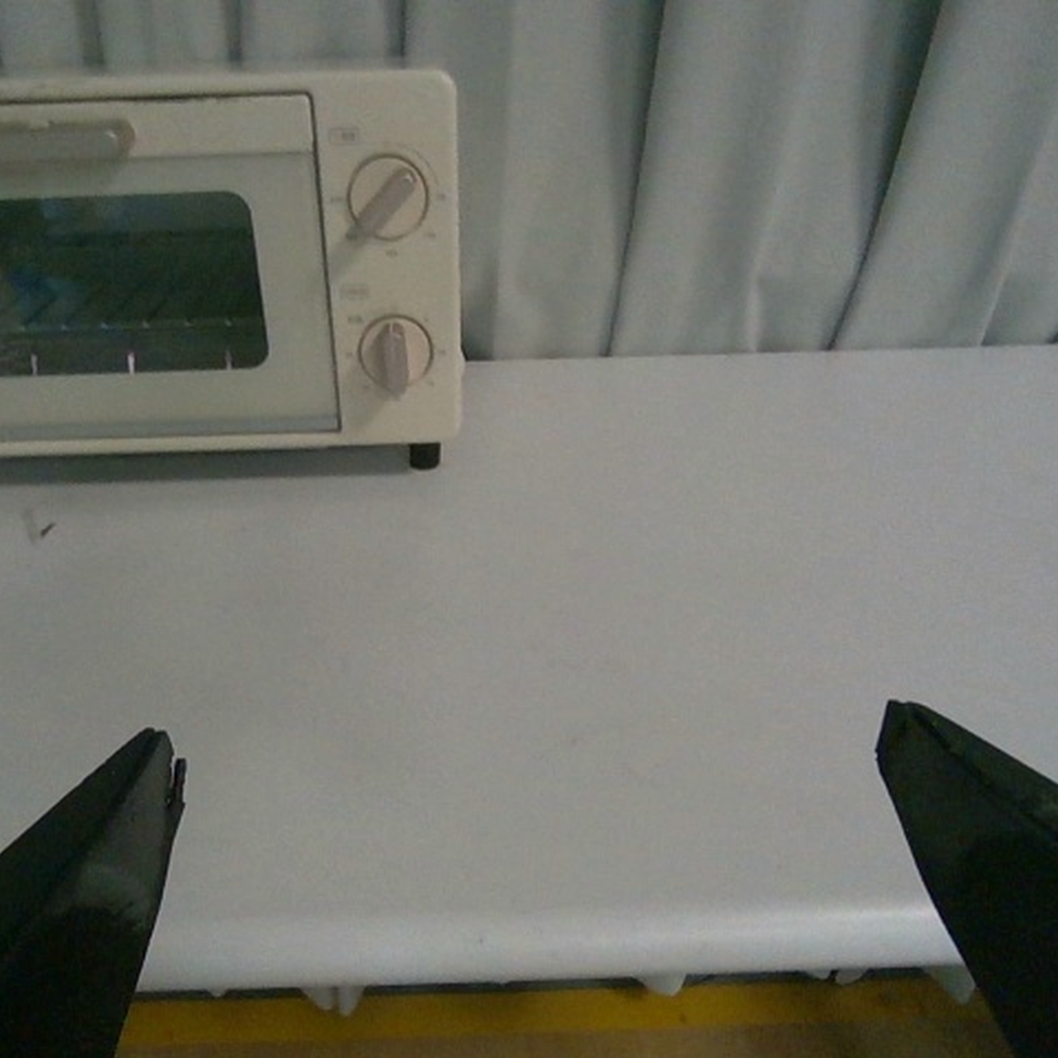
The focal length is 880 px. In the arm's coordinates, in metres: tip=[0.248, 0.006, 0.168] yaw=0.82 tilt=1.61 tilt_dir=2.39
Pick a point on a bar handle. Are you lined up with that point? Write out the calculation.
Bar handle: at (102, 142)
Where the gripper would land if lowered straight down: below the image
Error right in the image ≈ -0.165 m
Error up in the image ≈ 0.400 m
Image right, in the arm's axes = (cos(yaw), sin(yaw)) = (cos(0.82), sin(0.82)) = (0.682, 0.731)
Image up, in the arm's axes = (-sin(yaw), cos(yaw)) = (-0.731, 0.682)
Move = error right * image right + error up * image up = -0.165 * (0.682, 0.731) + 0.400 * (-0.731, 0.682) = (-0.405, 0.152) m
New position = tip + move = (0.248, 0.006) + (-0.405, 0.152) = (-0.157, 0.158) m
Distance to move = sqrt((-0.405)^2 + 0.152^2) = 0.433 m
Lined up (within 0.02 m)? 0.433 >= 0.02, so no
